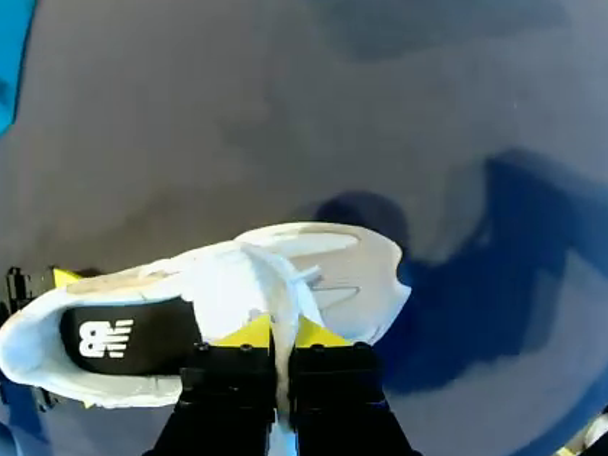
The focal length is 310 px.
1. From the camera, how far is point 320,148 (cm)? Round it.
I'd say 23cm.
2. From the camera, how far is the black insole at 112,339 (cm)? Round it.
I'd say 19cm.
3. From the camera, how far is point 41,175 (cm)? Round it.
I'd say 24cm.
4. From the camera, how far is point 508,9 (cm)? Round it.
I'd say 23cm.
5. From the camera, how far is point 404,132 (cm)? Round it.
I'd say 23cm.
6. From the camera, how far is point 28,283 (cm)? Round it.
I'd say 18cm.
